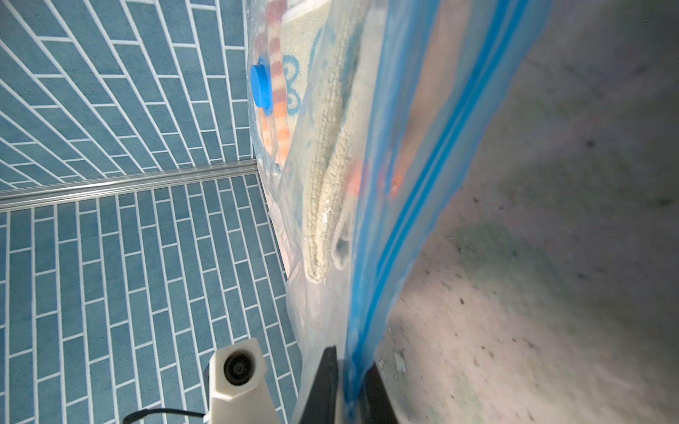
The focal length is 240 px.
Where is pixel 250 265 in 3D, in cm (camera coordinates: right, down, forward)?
(-27.1, 12.6, 70.1)

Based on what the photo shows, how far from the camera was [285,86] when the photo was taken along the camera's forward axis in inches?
9.13

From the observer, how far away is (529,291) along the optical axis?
0.275 feet

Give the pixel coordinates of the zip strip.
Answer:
(434, 153)

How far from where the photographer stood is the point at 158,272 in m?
0.622

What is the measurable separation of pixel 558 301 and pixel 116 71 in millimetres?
637

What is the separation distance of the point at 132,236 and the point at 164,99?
35.7 cm

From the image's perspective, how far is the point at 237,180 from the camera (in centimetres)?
76.7

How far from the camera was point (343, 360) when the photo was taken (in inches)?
3.56

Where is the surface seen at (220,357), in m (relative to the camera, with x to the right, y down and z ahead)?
(-0.087, 0.092, 0.170)

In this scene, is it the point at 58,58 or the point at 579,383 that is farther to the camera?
the point at 58,58

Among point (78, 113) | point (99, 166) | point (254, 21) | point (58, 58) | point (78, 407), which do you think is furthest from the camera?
point (99, 166)

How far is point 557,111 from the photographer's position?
6.7 cm

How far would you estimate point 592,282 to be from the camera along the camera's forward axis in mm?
68

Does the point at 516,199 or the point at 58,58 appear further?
the point at 58,58

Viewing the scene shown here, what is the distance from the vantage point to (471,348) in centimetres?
11.3

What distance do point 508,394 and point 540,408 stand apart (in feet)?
0.042

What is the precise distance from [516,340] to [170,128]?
2.357 feet
